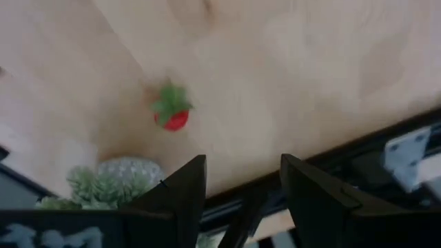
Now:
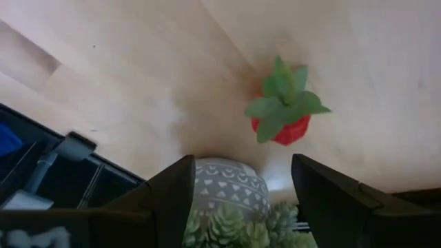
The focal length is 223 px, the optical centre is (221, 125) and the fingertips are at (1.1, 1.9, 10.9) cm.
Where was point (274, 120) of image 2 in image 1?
[167, 113]
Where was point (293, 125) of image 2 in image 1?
[177, 117]
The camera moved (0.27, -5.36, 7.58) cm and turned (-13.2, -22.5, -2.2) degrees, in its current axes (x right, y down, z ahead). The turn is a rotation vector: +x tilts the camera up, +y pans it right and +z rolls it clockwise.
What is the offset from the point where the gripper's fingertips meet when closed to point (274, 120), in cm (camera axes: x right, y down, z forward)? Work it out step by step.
Same point in image 1: (167, 113)
Lens distortion: small
With the camera's turn undone = (167, 113) rotated by (13.2, 22.5, 2.2) degrees = (257, 59)
Parallax in y = 59 − 120 = -61 px
Pixels from centre = 59 − 125 = -66 px
Depth = (focal length × move down − pixels from centre × move ahead) ÷ parallax = (223 × (-5.36) − (-66) × 7.58) ÷ (-61) = (-1195.28 − (-500.28)) ÷ (-61) = -695 ÷ (-61) = 11.4 cm
Right of the camera = (x − centre x) × depth ÷ focal length = (274 − 221) × 11.4 ÷ 223 = 2.7 cm
Down from the camera = (y − centre y) × depth ÷ focal length = (120 − 125) × 11.4 ÷ 223 = -0.3 cm
Offset = (right, down, depth) − fingertips = (2.7, -0.3, 11.4) − (1.1, 1.9, 10.9) = (1.6, -2.2, 0.5) cm
Would the fingertips close on that exact spot? maybe
